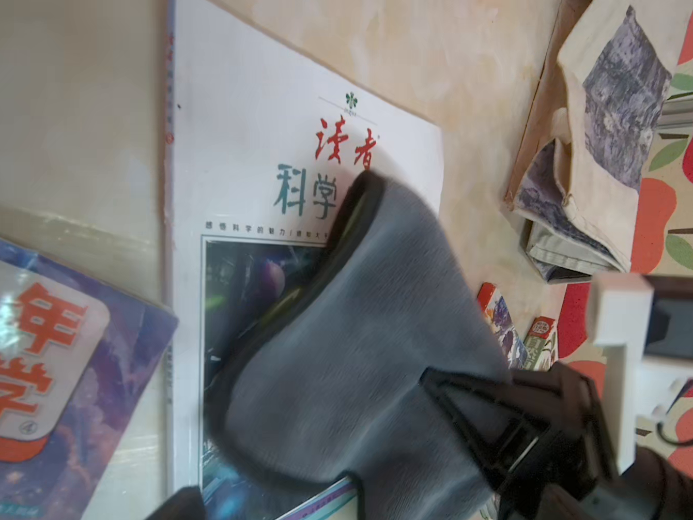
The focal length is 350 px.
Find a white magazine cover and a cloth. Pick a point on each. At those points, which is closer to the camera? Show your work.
White magazine cover: at (276, 132), depth ≈ 17.0 cm
Cloth: at (321, 408), depth ≈ 19.8 cm
Comparison: 17.0 < 19.8
Closer: white magazine cover
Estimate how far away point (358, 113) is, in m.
0.206
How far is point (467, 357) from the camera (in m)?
0.209
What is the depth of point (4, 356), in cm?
9.7
